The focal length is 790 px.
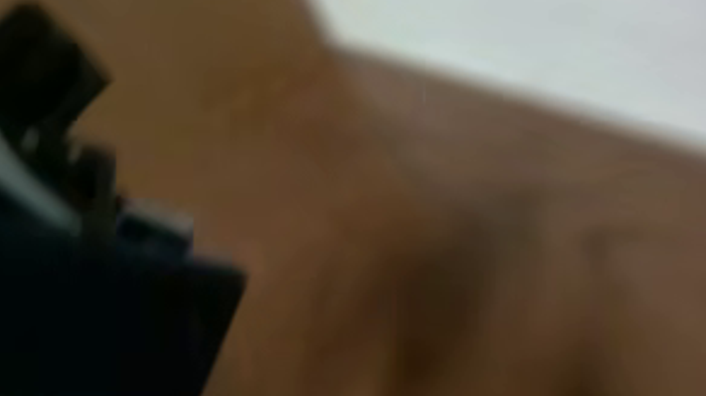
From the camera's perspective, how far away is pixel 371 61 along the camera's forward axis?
98.0 centimetres

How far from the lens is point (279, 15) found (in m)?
1.056

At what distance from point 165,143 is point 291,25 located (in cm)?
23.2

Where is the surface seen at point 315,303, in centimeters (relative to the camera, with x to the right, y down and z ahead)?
(-3.1, 8.5, 62.8)

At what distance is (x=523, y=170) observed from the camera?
25.75 inches

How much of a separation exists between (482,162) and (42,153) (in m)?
0.432

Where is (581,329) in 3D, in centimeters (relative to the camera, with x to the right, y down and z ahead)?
(13.7, 8.1, 49.0)

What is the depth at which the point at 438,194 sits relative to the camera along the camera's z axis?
2.225ft

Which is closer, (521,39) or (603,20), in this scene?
(603,20)

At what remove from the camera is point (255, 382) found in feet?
1.901

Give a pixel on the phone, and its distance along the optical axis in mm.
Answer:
[35, 329], 290 mm

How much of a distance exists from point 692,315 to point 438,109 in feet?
1.265

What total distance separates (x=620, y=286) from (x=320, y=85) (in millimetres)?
568

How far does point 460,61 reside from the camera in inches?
32.04

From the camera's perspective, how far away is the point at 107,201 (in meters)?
0.322

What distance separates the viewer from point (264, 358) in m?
0.597

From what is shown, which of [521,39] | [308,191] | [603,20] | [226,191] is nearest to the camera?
[603,20]

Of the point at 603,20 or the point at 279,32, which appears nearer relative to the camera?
the point at 603,20
